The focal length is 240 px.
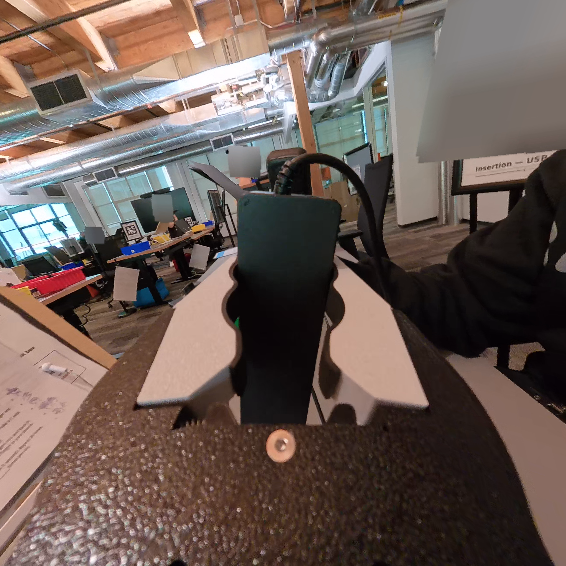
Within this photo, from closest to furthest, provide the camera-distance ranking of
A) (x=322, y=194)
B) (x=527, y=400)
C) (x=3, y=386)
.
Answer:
(x=3, y=386) → (x=527, y=400) → (x=322, y=194)

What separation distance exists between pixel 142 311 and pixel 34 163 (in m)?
4.683

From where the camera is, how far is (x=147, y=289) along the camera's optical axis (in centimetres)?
333.8

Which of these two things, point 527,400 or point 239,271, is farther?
point 527,400

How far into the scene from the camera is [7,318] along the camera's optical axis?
0.992ft

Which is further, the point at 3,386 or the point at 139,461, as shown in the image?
the point at 3,386

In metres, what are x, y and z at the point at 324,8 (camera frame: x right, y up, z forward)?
(0.522, 3.438, 2.970)

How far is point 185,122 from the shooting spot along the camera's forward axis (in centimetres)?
493.1

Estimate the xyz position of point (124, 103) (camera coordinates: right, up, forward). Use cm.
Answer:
(-206.1, 232.9, 308.9)

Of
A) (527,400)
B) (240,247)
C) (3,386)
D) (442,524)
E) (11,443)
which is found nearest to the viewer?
(442,524)

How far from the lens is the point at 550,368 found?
1.077ft

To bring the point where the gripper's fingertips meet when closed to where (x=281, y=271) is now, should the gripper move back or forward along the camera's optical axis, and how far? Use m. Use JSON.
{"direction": "back", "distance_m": 0.034}

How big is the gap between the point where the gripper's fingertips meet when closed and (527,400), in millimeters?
362

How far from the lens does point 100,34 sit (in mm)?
3052

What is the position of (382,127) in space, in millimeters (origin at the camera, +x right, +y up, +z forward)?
(2039, 3193, 4867)

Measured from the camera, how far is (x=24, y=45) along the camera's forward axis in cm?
293.1

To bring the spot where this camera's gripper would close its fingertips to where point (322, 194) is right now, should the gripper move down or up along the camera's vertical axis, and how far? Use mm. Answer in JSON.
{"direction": "up", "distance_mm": 1459}

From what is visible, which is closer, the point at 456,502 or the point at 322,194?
the point at 456,502

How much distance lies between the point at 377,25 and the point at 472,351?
12.740 feet

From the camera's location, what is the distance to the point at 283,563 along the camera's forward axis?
0.037 metres

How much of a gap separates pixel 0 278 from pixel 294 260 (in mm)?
2619

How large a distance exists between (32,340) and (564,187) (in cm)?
67.0

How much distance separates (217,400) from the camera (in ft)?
0.224

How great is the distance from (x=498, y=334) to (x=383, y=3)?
4.469 m

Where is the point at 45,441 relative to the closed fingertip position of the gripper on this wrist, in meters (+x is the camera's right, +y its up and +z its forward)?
(-0.252, -0.182, 0.099)

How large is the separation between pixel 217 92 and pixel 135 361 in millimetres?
6256

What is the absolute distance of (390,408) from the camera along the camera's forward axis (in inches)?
2.41
